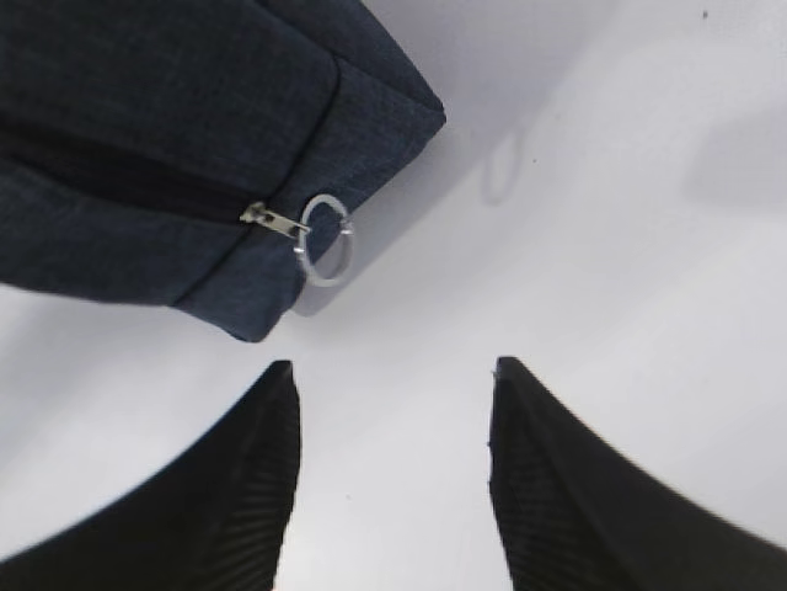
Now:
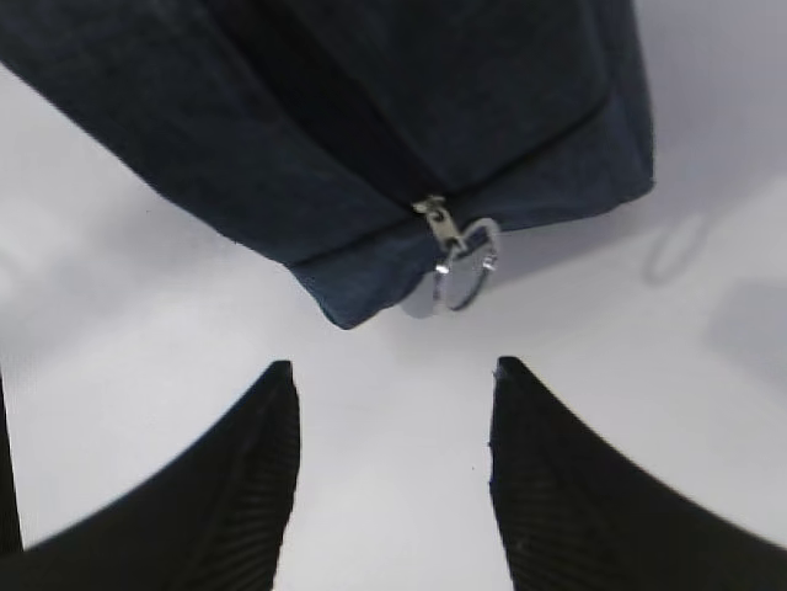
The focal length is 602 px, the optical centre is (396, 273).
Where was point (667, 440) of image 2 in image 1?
hidden
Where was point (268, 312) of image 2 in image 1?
[153, 408]
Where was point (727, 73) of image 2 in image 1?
[463, 76]
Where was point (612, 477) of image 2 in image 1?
on the gripper
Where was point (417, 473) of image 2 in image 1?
[320, 511]
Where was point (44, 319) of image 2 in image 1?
out of view
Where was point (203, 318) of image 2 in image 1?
[99, 432]
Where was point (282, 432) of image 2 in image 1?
on the gripper
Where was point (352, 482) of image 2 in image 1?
hidden
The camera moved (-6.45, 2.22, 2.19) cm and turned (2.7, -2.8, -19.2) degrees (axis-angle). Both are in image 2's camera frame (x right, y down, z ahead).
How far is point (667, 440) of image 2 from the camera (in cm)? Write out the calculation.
Same point in image 1: hidden, so can't triangulate
Estimated depth ≈ 21.7 cm
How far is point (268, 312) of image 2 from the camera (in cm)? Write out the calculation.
Same point in image 1: (153, 408)
Lens distortion: small
Corrected for the turn = (153, 408) rotated by (-2.7, 2.8, 19.2) degrees = (149, 353)
Parallax in x = 149 - 268 = -119 px
Pixels from centre = 149 - 396 = -247 px
Depth = (focal length × move right - pixels from centre × move ahead) / parallax = (602 × (-6.45) - (-247) × 2.19) / (-119) = (-3882.9 - (-540.93)) / (-119) = -3341.97 / (-119) = 28.1 cm
